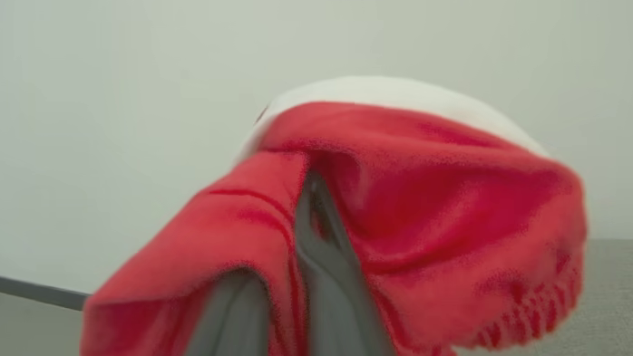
**Question:** Compare the depth of pixel (17, 195) and pixel (67, 23); which is closer to the camera?
**Answer:** pixel (67, 23)

**Question:** Please report the distance between the lens and pixel (111, 163). (Unit: cm)
**Answer:** approximately 63.1 cm

**Question:** I'd like the distance from the camera to pixel (11, 218). (Unit: cm)
**Answer:** approximately 75.4 cm

**Question:** Next, the distance between pixel (111, 163) and pixel (11, 218). (Unit: cm)
**Answer:** approximately 29.8 cm

**Question:** I need the actual distance from pixel (67, 23) to pixel (92, 215), not the on-screen one. (Unit: cm)
**Answer:** approximately 31.0 cm

**Question:** What's the depth to pixel (92, 215)? (Unit: cm)
**Answer:** approximately 69.5 cm

**Question:** Can you tell how far pixel (363, 33) is from the camera? (Unit: cm)
**Answer:** approximately 45.5 cm

